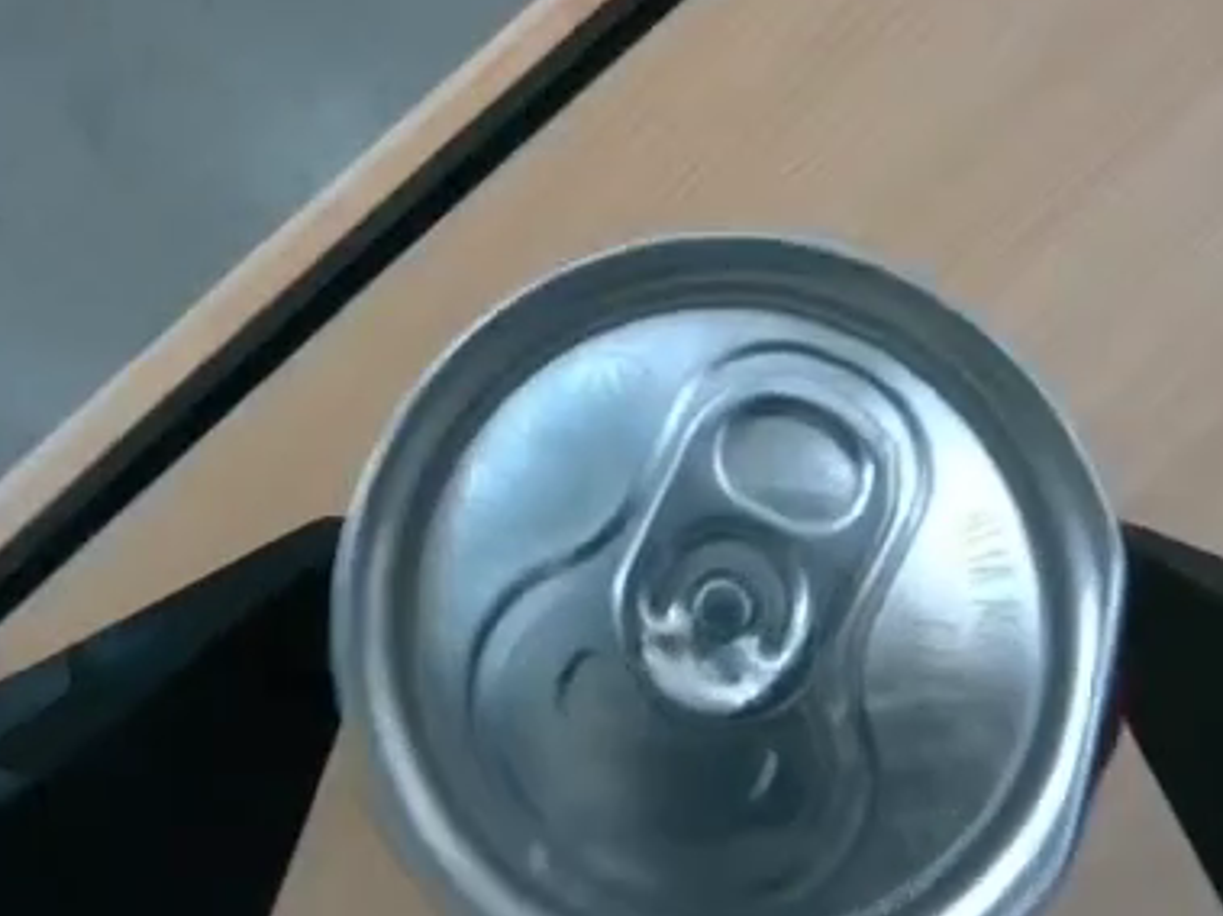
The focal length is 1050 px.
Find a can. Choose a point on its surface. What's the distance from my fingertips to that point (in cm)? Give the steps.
Where the fingertips would meet: at (732, 566), depth ≈ 11.0 cm
Can: at (730, 572), depth ≈ 8.6 cm
Forward = object depth − fingertip depth = 8.6 − 11.0 = -2.4 cm
Right of the fingertips ≈ -0.2 cm
Down from the fingertips ≈ -0.3 cm
Total distance = √(forward² + right² + down²) = √((-2.4)² + (-0.2)² + (-0.3)²) = 2.4 cm
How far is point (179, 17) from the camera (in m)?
1.21
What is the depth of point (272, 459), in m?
0.20
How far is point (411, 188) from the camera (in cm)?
23.5
